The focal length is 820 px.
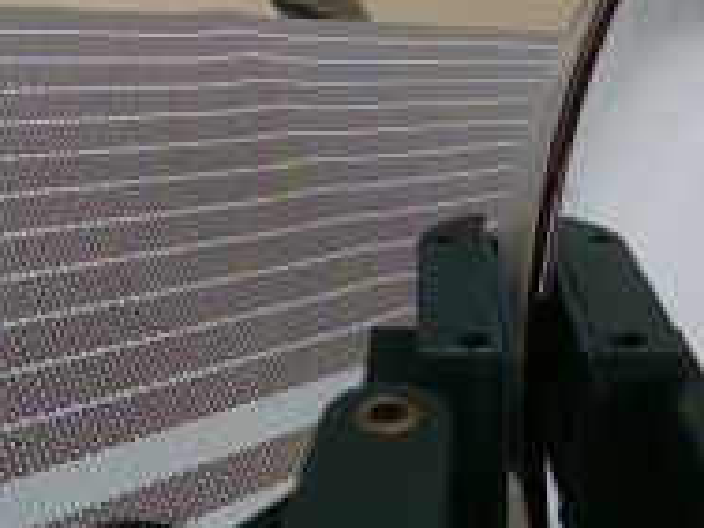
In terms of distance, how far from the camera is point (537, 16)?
44.2cm

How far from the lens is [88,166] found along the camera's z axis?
0.246 metres

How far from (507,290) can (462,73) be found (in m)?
0.293

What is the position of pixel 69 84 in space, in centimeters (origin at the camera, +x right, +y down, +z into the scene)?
(-8.6, -5.6, 26.2)

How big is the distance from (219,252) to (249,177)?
0.114 ft

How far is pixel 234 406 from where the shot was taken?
0.717 feet

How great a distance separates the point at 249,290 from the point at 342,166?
0.072m

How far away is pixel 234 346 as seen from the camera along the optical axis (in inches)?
9.04

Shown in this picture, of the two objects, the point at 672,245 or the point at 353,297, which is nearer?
the point at 672,245

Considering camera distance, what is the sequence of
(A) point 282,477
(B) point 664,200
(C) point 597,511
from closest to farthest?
1. (C) point 597,511
2. (B) point 664,200
3. (A) point 282,477

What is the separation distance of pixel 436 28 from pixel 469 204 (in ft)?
0.371

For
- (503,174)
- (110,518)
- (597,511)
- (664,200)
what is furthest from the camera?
(503,174)

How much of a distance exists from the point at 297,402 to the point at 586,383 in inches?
6.19

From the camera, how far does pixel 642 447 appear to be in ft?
0.248

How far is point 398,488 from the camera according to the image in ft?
0.207

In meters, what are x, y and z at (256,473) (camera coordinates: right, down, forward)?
(-0.023, 0.052, 0.210)

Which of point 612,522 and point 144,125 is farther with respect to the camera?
point 144,125

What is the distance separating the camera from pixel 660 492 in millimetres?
76

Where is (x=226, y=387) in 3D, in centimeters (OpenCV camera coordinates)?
(-3.2, 3.2, 22.1)

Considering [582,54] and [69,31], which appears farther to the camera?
[69,31]

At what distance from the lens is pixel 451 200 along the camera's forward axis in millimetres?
310

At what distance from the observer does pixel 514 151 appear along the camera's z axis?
0.349m
